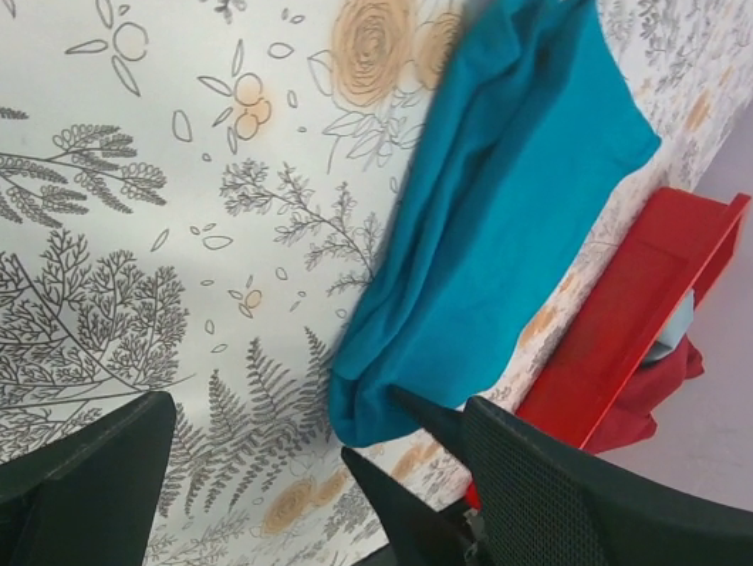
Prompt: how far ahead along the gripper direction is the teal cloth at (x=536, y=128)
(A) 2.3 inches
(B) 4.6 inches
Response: (B)

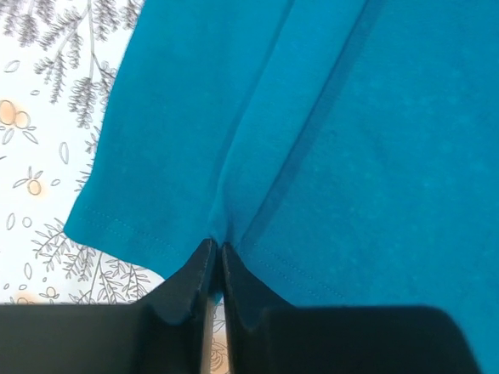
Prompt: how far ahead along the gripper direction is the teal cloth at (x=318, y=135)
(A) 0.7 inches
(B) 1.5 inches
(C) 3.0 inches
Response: (B)

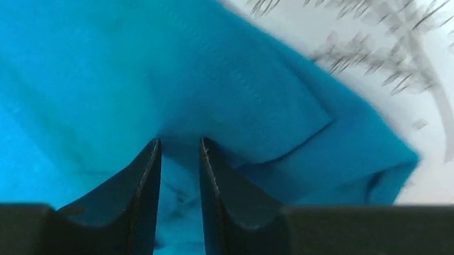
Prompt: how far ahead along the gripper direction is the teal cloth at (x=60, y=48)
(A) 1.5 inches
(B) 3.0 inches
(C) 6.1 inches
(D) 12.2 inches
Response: (A)

